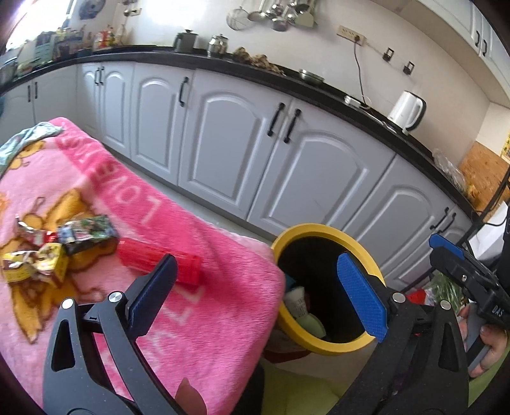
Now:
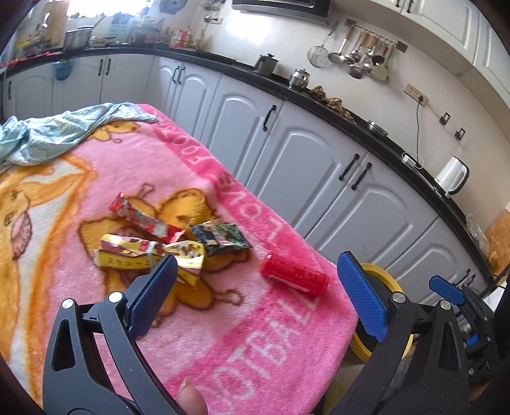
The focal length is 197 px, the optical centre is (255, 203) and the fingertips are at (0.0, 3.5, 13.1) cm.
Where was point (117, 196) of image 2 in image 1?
[15, 218]
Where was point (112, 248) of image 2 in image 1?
[7, 264]
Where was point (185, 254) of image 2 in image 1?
[47, 257]
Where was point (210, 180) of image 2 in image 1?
[88, 174]
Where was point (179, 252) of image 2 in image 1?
[45, 256]
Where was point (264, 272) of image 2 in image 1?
[125, 263]
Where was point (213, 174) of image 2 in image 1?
[93, 167]
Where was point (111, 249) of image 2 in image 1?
[7, 265]
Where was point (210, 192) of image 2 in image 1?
[86, 187]
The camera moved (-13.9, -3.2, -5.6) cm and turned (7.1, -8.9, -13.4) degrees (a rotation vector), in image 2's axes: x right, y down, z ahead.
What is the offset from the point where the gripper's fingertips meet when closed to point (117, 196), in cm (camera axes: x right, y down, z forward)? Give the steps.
In image 1: (15, 218)
Lens distortion: too large to triangulate
Depth by eye ≈ 22.2 cm
Right of the camera ≈ -19.0 cm
Down from the camera ≈ -0.9 cm
From the fingertips = (right, down, depth) - fingertips = (-19.0, -0.9, 22.2) - (0.0, 3.5, 13.1) = (-19.0, -4.4, 9.1) cm
If I closed now, would that point be between the fingertips? no
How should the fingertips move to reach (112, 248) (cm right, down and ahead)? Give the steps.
In image 1: (7, 264)
Lens distortion: too large to triangulate
Depth by eye ≈ 16.3 cm
Right of the camera ≈ -15.1 cm
Down from the camera ≈ 4.7 cm
From the fingertips = (right, down, depth) - fingertips = (-15.1, 4.7, 16.3) - (0.0, 3.5, 13.1) = (-15.1, 1.2, 3.2) cm
If I closed now, would that point be between the fingertips? no
